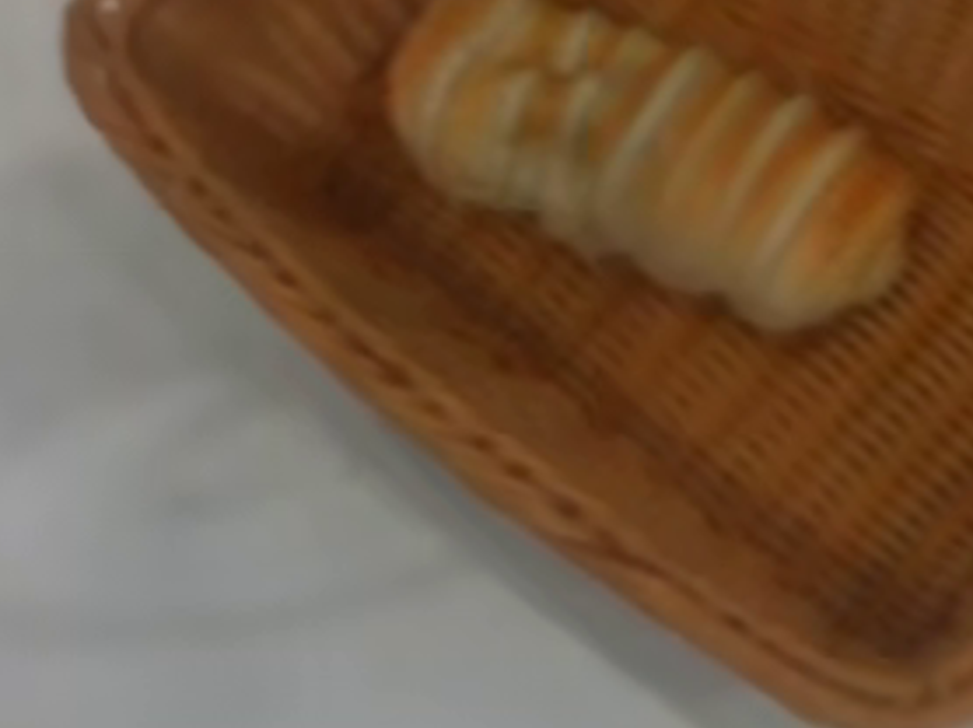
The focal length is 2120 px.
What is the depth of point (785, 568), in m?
0.554
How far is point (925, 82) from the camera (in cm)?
59.7
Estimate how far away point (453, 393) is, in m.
0.494
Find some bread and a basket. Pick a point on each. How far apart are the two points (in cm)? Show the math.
Bread: at (652, 152), depth ≈ 55.2 cm
Basket: at (876, 509), depth ≈ 56.1 cm
Difference across the image ≈ 11.0 cm
Depth difference = 56.1 − 55.2 = 0.9 cm
Straight-line distance = √(difference across the image² + depth difference²) = √(11.0² + 0.9²) = 11.0 cm
